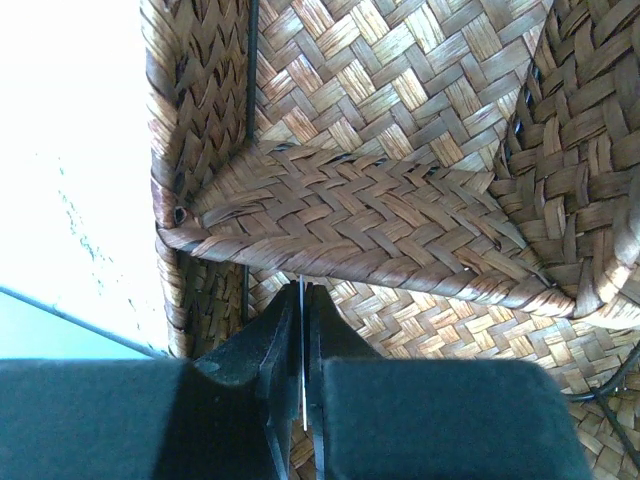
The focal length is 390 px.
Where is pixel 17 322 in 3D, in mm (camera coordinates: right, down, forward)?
(-153, 39, 193)

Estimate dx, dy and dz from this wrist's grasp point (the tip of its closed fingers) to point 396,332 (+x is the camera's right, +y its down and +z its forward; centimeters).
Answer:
(4.3, 2.4, 4.5)

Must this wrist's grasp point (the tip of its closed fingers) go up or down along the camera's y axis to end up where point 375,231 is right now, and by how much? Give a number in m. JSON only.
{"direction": "up", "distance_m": 0.022}

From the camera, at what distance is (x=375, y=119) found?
5.57 inches

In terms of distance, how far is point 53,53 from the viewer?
14.3cm

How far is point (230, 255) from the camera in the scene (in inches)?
3.75

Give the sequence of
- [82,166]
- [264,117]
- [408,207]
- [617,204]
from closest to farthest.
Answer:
[617,204] → [408,207] → [264,117] → [82,166]

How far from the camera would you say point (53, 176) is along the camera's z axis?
0.17 m

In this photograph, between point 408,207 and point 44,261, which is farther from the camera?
point 44,261

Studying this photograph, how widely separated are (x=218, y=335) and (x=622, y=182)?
137mm

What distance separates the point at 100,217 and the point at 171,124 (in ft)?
0.38

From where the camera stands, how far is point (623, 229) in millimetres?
83

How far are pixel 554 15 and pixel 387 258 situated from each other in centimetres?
9.4

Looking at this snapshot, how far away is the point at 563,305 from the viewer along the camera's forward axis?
3.61 inches

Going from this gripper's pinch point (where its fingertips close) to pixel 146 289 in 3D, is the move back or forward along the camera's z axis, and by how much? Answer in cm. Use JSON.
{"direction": "forward", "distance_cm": 4.8}

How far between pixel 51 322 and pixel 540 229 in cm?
22.8

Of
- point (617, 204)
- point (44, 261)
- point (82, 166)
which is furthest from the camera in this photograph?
point (44, 261)

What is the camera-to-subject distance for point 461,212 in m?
0.12

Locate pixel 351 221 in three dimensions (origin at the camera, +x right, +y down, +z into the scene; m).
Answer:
(0.008, -0.007, 0.110)

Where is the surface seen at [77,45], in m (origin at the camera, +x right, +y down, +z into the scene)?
(-0.089, -0.072, 0.141)

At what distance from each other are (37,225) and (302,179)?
14.1cm

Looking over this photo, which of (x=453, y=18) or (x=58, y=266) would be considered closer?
(x=453, y=18)

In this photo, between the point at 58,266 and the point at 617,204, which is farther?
the point at 58,266

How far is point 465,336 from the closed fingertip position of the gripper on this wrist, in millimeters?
90

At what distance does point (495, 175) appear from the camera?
0.15m

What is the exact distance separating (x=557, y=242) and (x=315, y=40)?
0.320ft

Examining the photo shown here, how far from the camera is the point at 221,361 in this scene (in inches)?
3.05
